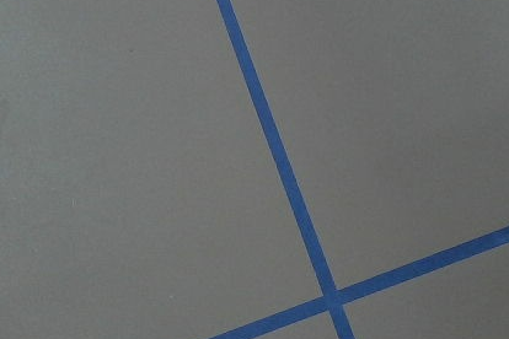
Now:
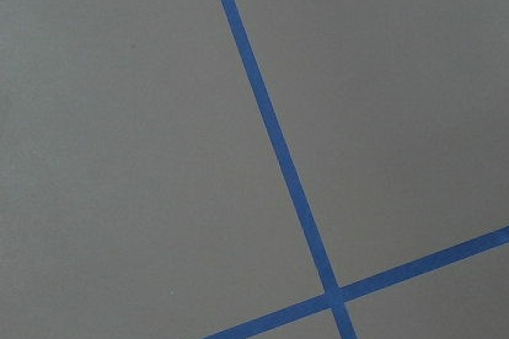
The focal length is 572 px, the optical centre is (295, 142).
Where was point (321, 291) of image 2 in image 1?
[319, 294]
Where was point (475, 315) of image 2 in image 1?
[473, 316]
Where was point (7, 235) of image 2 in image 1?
[7, 239]
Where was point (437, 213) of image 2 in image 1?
[434, 214]
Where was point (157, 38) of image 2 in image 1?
[155, 42]
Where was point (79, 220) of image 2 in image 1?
[78, 224]
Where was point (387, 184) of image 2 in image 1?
[385, 186]
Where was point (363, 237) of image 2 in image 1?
[361, 239]
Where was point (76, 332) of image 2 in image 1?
[76, 336]
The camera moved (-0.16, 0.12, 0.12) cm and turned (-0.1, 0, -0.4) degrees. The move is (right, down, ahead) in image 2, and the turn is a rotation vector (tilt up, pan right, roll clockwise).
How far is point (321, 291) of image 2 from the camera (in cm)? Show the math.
In image 1: (319, 294)
Lens distortion: small
With the camera's turn undone = (319, 294) rotated by (0.1, 0, 0.4) degrees = (318, 293)
Shift in x = 318 − 321 = -3 px, too small to triangulate
Depth by eye ≈ 39.1 cm
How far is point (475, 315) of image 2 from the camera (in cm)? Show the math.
In image 1: (473, 316)
Lens distortion: small
With the camera's turn undone = (473, 316) rotated by (0.1, 0, 0.4) degrees = (472, 316)
Shift in x = 472 − 475 = -3 px, too small to triangulate
Depth by eye ≈ 37.6 cm
